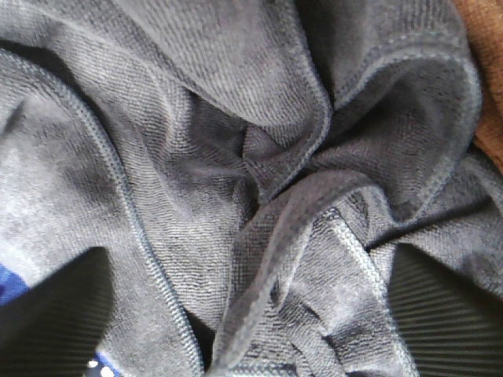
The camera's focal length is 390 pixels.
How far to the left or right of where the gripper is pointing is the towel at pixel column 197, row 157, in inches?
Left by 0.8 in
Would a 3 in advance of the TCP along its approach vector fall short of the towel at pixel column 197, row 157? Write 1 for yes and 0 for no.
0
